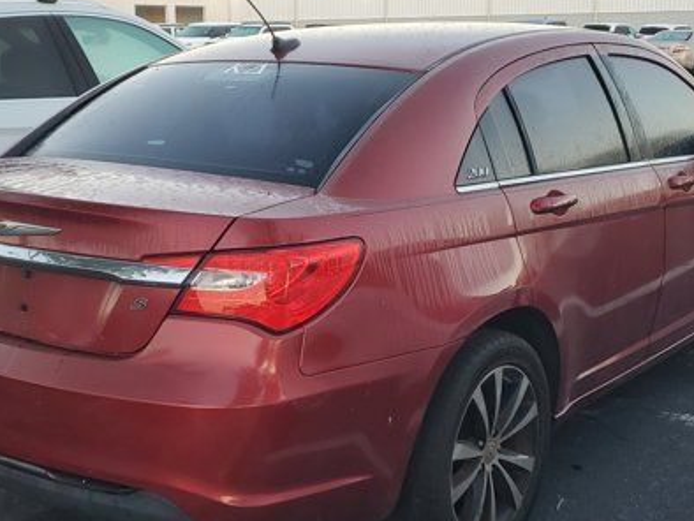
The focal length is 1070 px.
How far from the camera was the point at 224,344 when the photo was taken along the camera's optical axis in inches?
100

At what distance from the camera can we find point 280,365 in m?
2.56

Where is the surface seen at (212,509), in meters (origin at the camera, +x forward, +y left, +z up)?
(2.57, 0.33, -0.61)

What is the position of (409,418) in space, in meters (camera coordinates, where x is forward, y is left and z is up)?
(2.86, -0.17, -0.42)

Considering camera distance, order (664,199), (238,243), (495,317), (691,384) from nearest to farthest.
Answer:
(238,243) < (495,317) < (664,199) < (691,384)

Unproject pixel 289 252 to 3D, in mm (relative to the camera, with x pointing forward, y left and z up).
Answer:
(2607, 140, 19)

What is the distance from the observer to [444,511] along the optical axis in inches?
119

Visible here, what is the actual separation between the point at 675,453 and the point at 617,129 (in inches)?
50.5

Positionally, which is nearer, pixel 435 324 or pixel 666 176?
pixel 435 324

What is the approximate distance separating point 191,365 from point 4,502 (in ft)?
4.94

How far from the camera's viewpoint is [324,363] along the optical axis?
2.64 meters

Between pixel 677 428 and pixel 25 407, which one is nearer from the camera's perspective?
pixel 25 407

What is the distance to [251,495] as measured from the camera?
8.50ft

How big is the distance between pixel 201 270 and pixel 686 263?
248cm

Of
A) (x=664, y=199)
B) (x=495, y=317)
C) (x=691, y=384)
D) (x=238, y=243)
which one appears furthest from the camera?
(x=691, y=384)

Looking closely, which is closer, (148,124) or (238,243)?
(238,243)

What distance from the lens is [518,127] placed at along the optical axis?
3508mm

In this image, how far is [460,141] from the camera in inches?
127

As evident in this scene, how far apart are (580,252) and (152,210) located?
1564 mm

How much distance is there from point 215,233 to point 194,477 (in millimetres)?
597

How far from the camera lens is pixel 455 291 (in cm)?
298

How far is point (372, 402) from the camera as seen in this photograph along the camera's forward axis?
9.02ft

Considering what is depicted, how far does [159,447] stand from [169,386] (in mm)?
155
